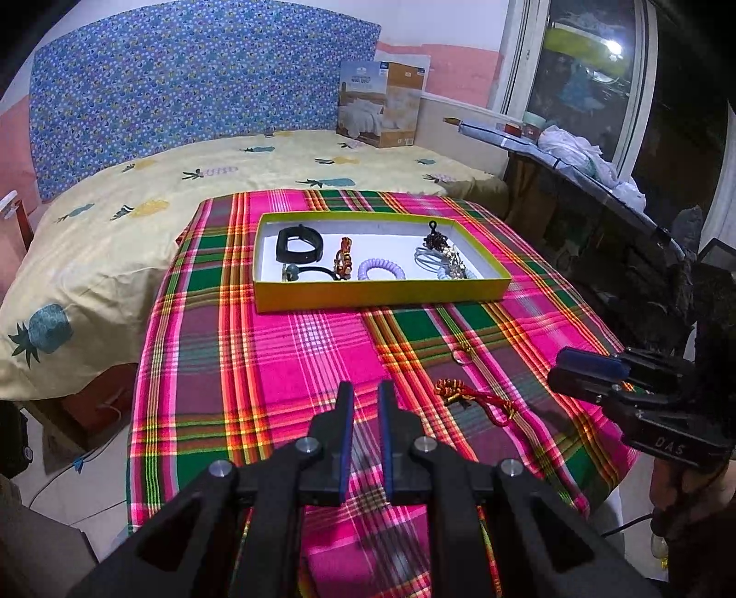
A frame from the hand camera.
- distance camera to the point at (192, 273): 266 mm
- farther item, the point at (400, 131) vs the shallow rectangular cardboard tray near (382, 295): the point at (400, 131)
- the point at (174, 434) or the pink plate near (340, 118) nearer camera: not found
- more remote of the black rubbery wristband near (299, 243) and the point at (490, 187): the point at (490, 187)
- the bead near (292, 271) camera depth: 273 mm
